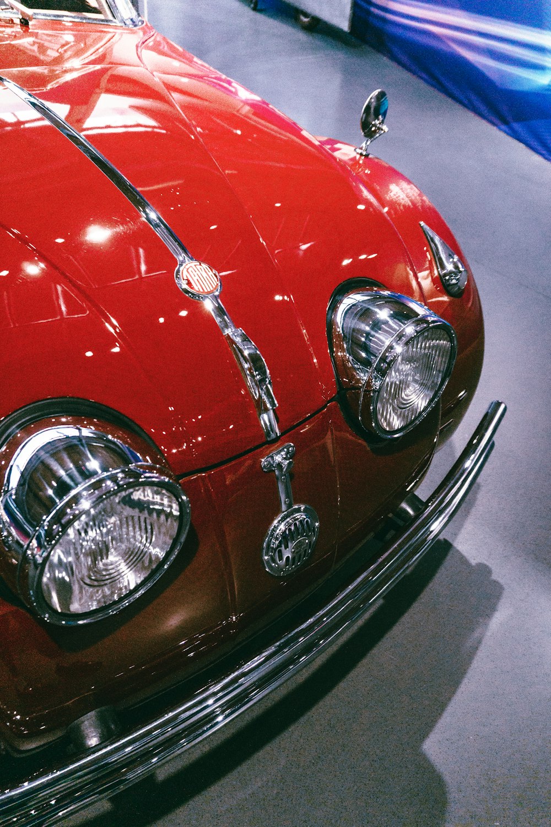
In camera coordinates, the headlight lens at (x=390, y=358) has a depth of 1.3 m.
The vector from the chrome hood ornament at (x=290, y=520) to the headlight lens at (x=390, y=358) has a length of 0.3 m.
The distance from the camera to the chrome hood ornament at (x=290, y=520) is 1.3 m.
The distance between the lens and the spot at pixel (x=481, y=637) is 1.8 m.
